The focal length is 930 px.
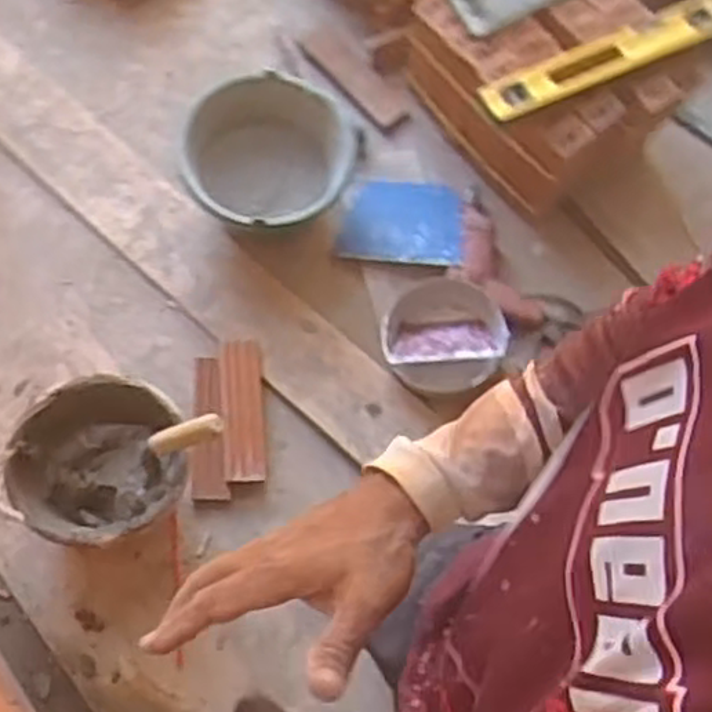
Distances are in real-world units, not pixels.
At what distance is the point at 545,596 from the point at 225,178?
1211 millimetres

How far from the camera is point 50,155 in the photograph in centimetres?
162.9

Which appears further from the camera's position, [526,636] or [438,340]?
[438,340]

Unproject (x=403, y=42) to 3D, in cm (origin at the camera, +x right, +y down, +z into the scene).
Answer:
(8.2, -55.4, 170.3)

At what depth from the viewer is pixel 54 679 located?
4.445 ft

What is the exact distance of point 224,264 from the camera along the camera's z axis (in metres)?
1.602

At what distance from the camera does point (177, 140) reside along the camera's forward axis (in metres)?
1.692

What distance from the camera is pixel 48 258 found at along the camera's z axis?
61.84 inches

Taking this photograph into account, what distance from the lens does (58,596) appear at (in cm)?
137.4

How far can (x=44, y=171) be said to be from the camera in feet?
5.317

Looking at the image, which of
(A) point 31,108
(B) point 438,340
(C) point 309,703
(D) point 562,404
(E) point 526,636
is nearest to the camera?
(E) point 526,636

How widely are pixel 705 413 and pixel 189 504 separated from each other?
118.2cm

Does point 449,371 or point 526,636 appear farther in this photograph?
point 449,371

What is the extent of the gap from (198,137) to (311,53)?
378 mm

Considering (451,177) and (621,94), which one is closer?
(621,94)

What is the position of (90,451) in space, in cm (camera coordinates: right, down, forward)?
(-39.6, 14.2, 136.3)

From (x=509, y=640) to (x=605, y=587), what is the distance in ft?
0.295

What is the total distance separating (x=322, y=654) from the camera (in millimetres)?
461

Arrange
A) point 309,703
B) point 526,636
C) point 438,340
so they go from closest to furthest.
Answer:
point 526,636 → point 309,703 → point 438,340

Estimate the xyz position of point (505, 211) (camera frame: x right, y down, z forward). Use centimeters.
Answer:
(25.2, -24.2, 162.0)

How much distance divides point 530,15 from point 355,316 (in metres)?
0.531

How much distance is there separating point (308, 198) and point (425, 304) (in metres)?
0.261

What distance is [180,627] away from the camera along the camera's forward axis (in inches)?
19.19
